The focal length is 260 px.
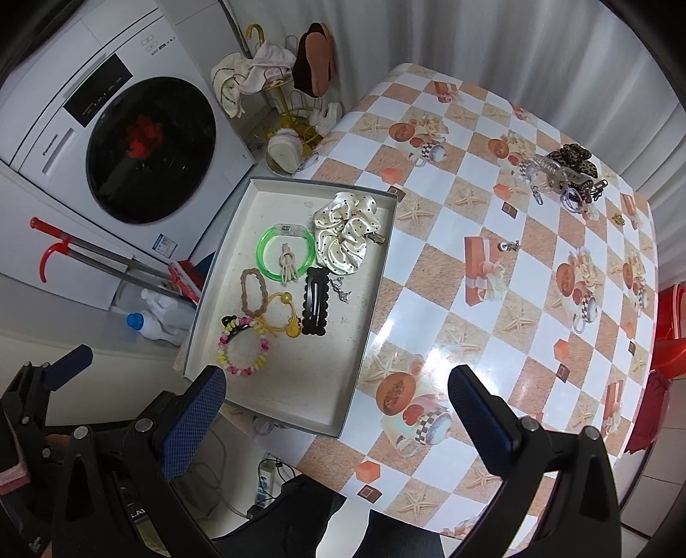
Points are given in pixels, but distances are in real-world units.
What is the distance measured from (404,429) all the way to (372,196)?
0.288m

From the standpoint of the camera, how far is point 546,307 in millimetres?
277

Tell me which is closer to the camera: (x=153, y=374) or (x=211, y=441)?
(x=153, y=374)

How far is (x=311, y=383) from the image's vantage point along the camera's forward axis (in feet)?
0.974

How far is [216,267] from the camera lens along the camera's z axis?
323 millimetres

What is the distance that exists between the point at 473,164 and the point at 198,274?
95.3 cm

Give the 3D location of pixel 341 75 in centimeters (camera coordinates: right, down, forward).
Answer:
(2.0, -77.6, 70.6)

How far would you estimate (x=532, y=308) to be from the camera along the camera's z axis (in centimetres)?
28.1

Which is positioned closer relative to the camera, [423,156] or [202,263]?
[423,156]

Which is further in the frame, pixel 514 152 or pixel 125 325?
pixel 125 325

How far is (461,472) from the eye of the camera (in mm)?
245

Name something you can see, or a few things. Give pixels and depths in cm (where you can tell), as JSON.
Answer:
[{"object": "black clip", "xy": [315, 307], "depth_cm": 31.0}, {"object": "small charm", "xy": [508, 246], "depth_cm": 30.3}, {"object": "pink-yellow bead bracelet", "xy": [245, 350]}, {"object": "cream dotted scrunchie", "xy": [347, 234], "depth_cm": 29.5}, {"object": "checkered tablecloth", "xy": [493, 309], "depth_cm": 29.0}, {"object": "green bangle", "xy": [285, 253]}]

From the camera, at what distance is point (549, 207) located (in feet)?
1.014

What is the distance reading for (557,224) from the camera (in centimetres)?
30.1

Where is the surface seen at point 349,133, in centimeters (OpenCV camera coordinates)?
(2.3, -26.5, 38.3)

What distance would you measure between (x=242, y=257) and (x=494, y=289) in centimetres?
34.0

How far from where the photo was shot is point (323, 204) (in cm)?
35.0

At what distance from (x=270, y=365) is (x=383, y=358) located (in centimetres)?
13.5
